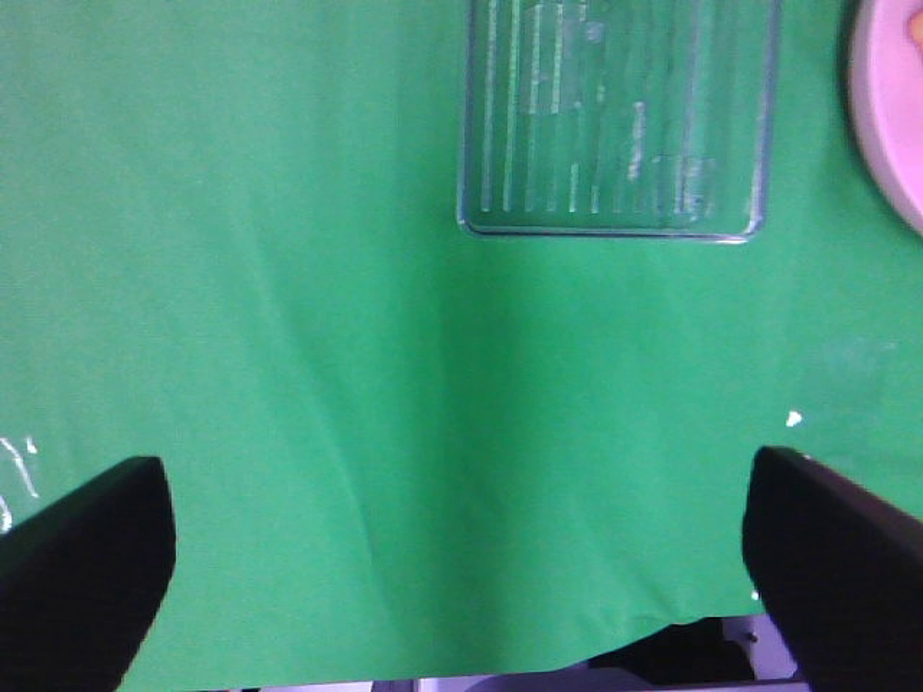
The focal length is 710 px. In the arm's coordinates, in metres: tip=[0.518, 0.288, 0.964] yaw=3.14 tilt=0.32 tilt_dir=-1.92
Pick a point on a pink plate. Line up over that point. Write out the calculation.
Pink plate: pixel (886, 72)
Spot straight below the gripper: (397, 345)
Error right in the image ≈ 0.252 m
Error up in the image ≈ 0.142 m
Image right, in the arm's axes = (cos(yaw), sin(yaw)) = (cos(3.14), sin(3.14)) = (-1.000, 0.002)
Image up, in the arm's axes = (-sin(yaw), cos(yaw)) = (-0.002, -1.000)
Move = error right × image right + error up × image up = 0.252 × (-1.000, 0.002) + 0.142 × (-0.002, -1.000) = (-0.252, -0.141) m
Target = tip + move = (0.518, 0.288) + (-0.252, -0.141) = (0.266, 0.147) m
Distance to move = √((-0.252)² + (-0.141)²) = 0.289 m
Lined up to begin with (within 0.02 m)? 0.289 ≥ 0.02, so no
